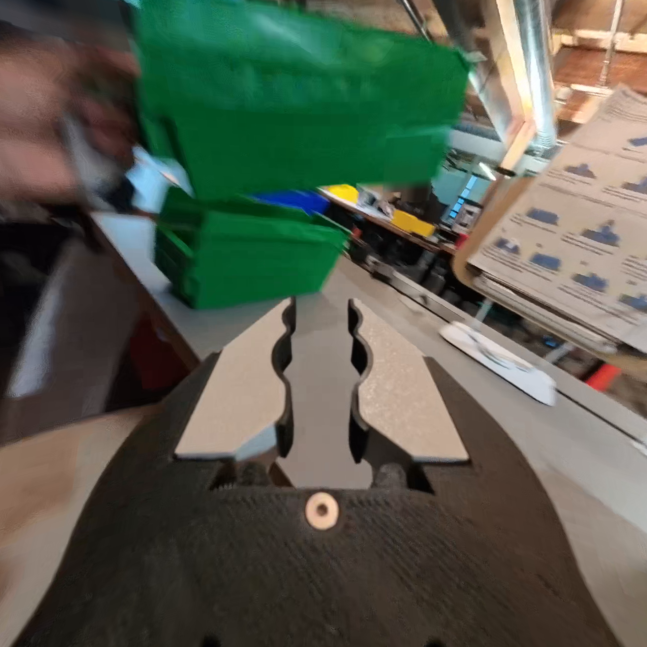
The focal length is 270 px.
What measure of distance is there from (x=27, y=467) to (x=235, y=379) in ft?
1.076

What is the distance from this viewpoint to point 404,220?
201.6 centimetres

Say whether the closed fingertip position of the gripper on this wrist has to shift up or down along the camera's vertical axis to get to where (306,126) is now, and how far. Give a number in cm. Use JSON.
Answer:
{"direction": "up", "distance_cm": 13.2}

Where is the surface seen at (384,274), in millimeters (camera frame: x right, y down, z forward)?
(173, -139, 763)

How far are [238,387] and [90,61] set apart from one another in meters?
0.237

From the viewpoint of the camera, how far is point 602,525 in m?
0.297

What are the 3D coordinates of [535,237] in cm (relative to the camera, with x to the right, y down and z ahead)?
(37.8, -15.4, 48.4)

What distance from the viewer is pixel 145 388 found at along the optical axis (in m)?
0.998

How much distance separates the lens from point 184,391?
79 millimetres

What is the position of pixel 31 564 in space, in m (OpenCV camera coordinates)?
(-0.219, 0.181, 0.204)

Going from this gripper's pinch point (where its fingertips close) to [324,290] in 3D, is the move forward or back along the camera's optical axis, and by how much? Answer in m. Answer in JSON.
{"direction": "forward", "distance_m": 0.414}

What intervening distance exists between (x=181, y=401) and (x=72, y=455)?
0.323 meters

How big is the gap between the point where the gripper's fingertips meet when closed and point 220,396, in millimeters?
88

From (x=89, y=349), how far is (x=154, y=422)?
0.805 m

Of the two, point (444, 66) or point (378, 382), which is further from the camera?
point (444, 66)

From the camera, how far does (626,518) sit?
318 mm

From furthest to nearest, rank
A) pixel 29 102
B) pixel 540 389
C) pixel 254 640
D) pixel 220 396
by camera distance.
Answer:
pixel 540 389 → pixel 29 102 → pixel 220 396 → pixel 254 640

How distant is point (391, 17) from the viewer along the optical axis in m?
4.754

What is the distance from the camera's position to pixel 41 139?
0.175 meters

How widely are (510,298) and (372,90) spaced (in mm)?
415

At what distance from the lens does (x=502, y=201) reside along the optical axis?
52.8 cm

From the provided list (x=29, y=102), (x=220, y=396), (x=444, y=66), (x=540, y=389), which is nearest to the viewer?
(x=220, y=396)

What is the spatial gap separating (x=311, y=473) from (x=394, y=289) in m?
0.598

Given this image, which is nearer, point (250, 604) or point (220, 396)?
point (250, 604)

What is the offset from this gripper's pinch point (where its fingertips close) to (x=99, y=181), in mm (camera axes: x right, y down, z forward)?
(-166, -90, 48)

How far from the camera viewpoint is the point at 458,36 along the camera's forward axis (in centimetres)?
299.2

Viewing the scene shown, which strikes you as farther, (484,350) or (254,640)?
(484,350)
